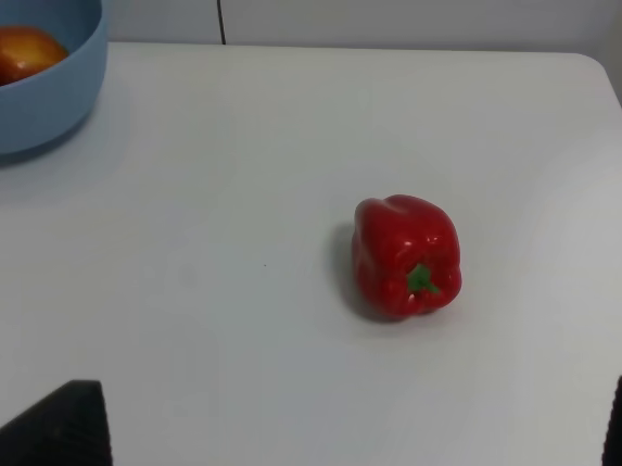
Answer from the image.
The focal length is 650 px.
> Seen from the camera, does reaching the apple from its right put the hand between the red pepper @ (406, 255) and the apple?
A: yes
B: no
A
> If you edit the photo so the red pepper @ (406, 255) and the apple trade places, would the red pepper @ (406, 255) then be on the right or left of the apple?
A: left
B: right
A
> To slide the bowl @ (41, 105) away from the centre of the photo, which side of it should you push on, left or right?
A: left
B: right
B
